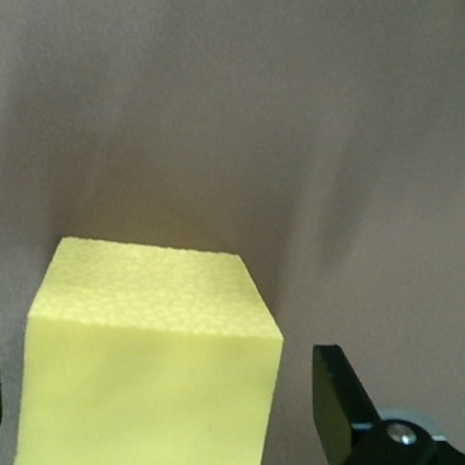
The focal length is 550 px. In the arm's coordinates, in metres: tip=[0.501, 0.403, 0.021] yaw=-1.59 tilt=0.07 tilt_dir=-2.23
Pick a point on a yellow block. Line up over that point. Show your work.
Yellow block: pixel (152, 343)
Where the gripper would land: (156, 357)
Gap right in the picture ≈ 0.000 m
Gap up in the picture ≈ 0.023 m
Picture right, in the arm's axes = (cos(yaw), sin(yaw)) = (cos(-1.59), sin(-1.59)) = (-0.019, -1.000)
Picture up, in the arm's axes = (-sin(yaw), cos(yaw)) = (1.000, -0.019)
Move = gap right × picture right + gap up × picture up = 0.000 × (-0.019, -1.000) + 0.023 × (1.000, -0.019) = (0.023, 0.000) m
New position = tip + move = (0.501, 0.403) + (0.023, 0.000) = (0.524, 0.403) m
Length of the move = √(0.023² + 0.000²) = 0.023 m
Lined up before the move (within 0.02 m)? 0.023 ≥ 0.02, so no
